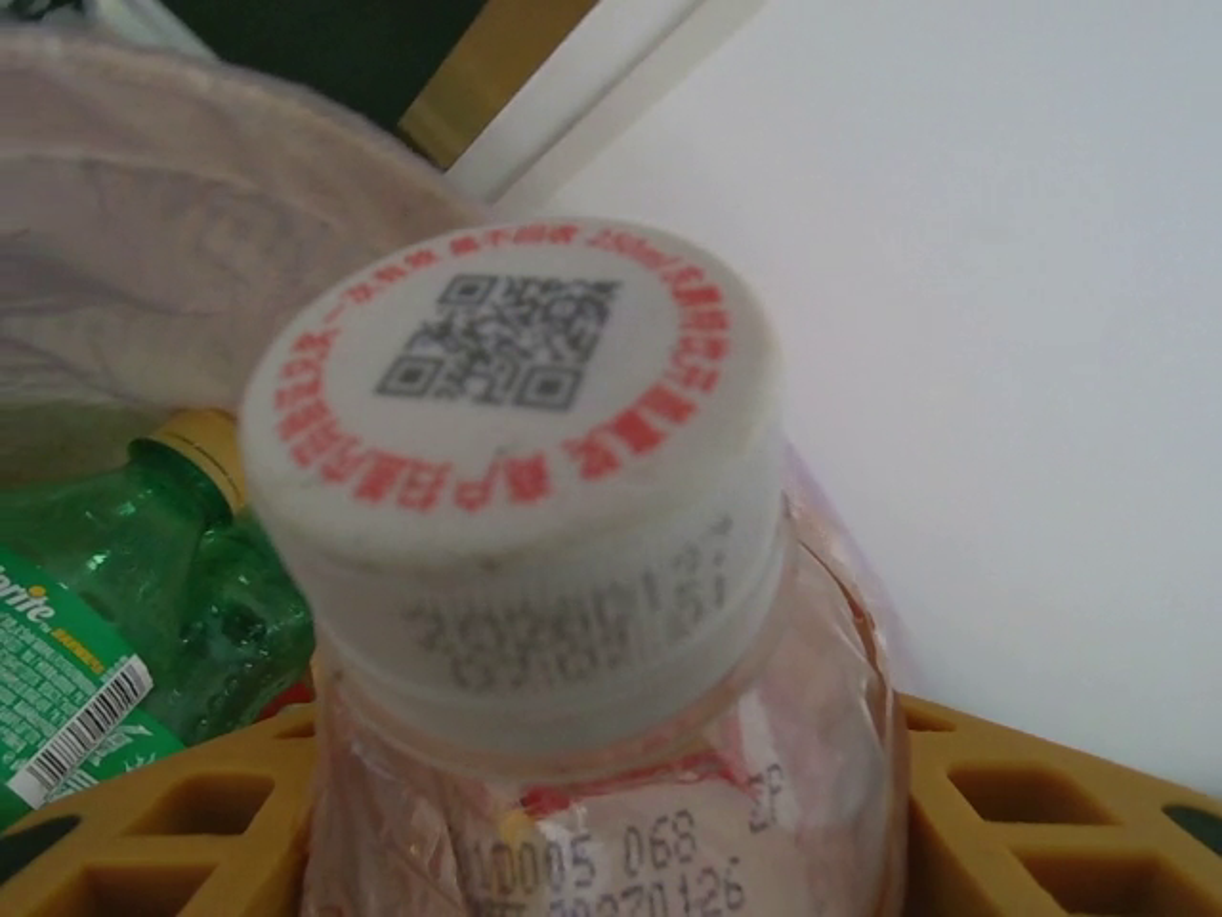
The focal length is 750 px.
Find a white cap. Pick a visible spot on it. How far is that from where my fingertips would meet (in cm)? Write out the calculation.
Where the fingertips would meet: at (609, 725), depth ≈ 9.4 cm
White cap: at (510, 438), depth ≈ 5.4 cm
Ahead = object depth − fingertip depth = 5.4 − 9.4 = -4.0 cm
Right of the fingertips ≈ -0.7 cm
Down from the fingertips ≈ -3.5 cm
Total distance = √(ahead² + right² + down²) = √((-4.0)² + (-0.7)² + (-3.5)²) = 5.4 cm
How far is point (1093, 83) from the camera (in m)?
0.371
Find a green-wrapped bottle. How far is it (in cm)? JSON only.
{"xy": [149, 602], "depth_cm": 17.5}
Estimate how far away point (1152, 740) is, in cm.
74.3
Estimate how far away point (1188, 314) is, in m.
0.433
